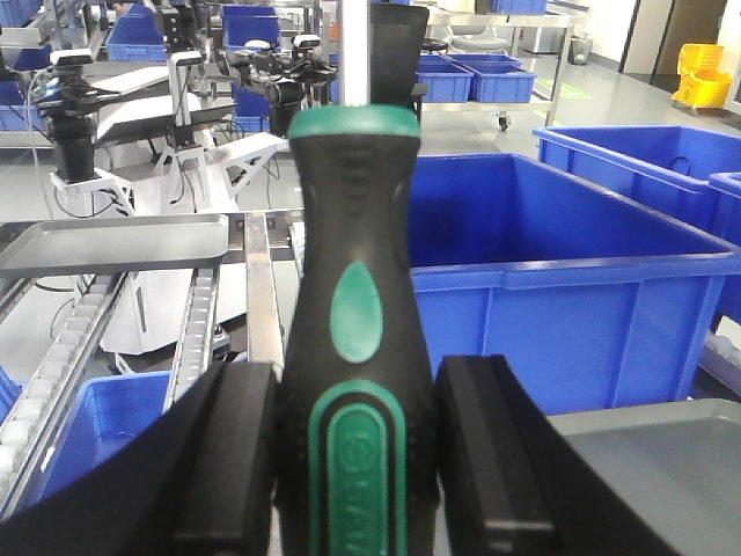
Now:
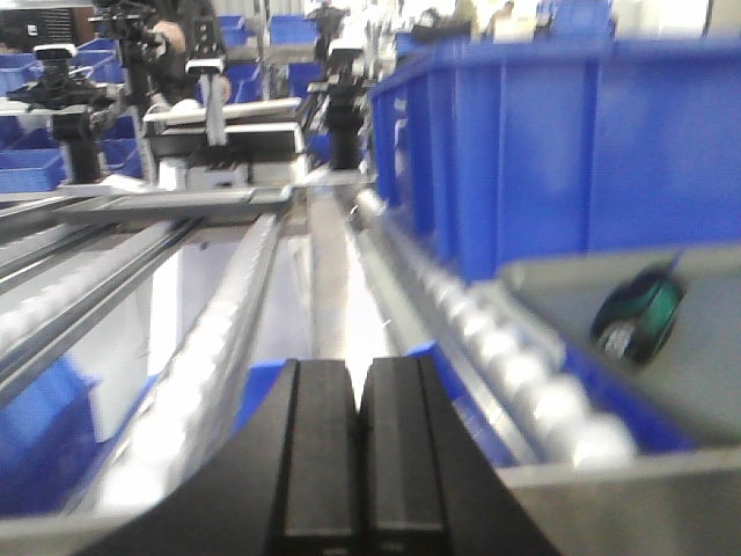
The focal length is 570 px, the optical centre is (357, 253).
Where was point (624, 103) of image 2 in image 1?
[510, 312]
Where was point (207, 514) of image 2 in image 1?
on the gripper
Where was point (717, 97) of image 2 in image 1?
[583, 305]
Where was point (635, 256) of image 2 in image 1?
hidden
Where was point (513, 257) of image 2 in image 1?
hidden
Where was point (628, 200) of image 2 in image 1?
hidden
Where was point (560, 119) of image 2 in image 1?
[459, 326]
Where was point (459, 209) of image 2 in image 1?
hidden
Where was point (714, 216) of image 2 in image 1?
[576, 386]
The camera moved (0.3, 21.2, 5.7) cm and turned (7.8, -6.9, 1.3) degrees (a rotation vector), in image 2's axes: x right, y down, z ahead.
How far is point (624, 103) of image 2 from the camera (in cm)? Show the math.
In image 1: (510, 312)
Lens distortion: small
With the camera's turn undone = (510, 312) rotated by (-7.8, 6.9, -1.3) degrees = (594, 392)
Disparity in y = 392 − 103 = 289 px
Pixels from centre = 392 − 253 = 139 px
Depth = (focal length × move down − pixels from centre × move ahead) ÷ disparity = (570 × 21.2 − 139 × 5.7) ÷ 289 = (12084 − 792.3) ÷ 289 = 11291.7 ÷ 289 = 39.1 cm
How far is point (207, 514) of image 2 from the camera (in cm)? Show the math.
In image 1: it moves with the camera, so can't triangulate
Estimated depth ≈ 6.7 cm
